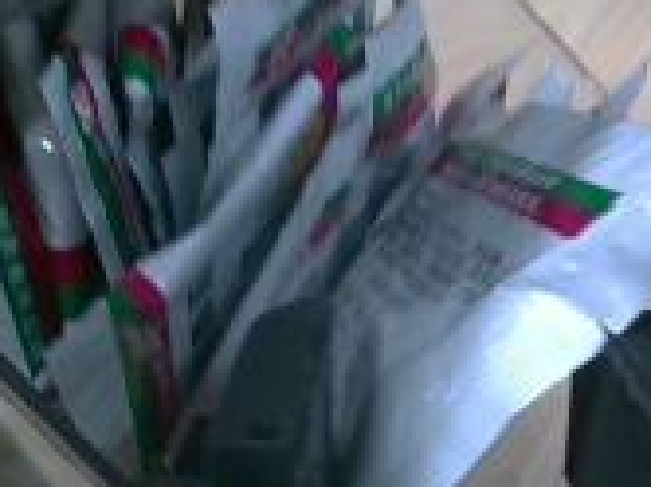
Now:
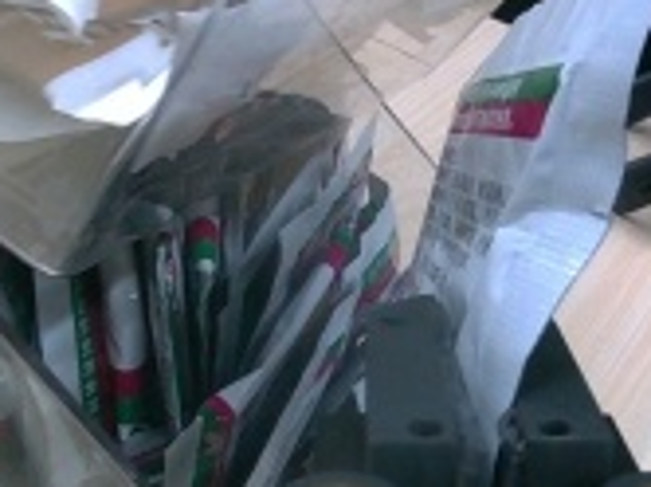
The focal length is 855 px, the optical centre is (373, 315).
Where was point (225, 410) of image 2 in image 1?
[151, 291]
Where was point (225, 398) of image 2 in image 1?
[149, 275]
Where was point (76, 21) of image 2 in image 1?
out of view
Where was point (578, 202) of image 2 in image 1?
moved
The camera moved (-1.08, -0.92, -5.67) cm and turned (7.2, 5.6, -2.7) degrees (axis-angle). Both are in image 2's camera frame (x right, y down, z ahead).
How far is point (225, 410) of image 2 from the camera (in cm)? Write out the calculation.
In image 1: (151, 291)
Lens distortion: small
Corrected for the turn = (151, 291) rotated by (-7.2, -5.6, 2.7) degrees = (57, 387)
Disparity in x = 57 - 225 = -168 px
Pixels from centre = 57 - 373 = -316 px
Depth = (focal length × move right - pixels from centre × move ahead) / disparity = (855 × (-1.08) - (-316) × (-5.67)) / (-168) = (-923.4 - 1791.72) / (-168) = -2715.12 / (-168) = 16.2 cm
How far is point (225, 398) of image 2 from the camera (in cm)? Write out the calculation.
In image 1: (149, 275)
Lens distortion: small
Corrected for the turn = (149, 275) rotated by (-7.2, -5.6, 2.7) degrees = (56, 370)
Disparity in x = 56 - 225 = -169 px
Pixels from centre = 56 - 373 = -317 px
Depth = (focal length × move right - pixels from centre × move ahead) / disparity = (855 × (-1.08) - (-317) × (-5.67)) / (-169) = (-923.4 - 1797.39) / (-169) = -2720.79 / (-169) = 16.1 cm
